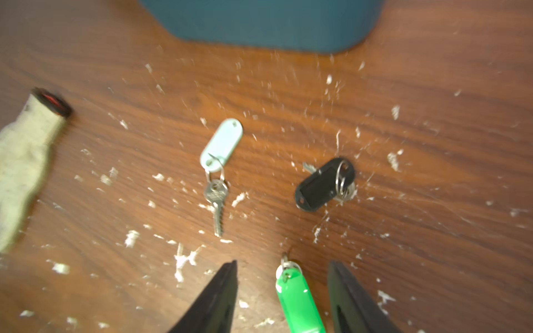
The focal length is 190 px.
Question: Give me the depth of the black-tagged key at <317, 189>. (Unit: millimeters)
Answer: 141

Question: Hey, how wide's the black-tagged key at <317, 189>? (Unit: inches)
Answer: 0.9

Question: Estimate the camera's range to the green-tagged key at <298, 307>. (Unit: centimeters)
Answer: 12.5

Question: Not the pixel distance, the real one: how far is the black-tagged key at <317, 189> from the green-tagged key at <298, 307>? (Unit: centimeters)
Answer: 7.5

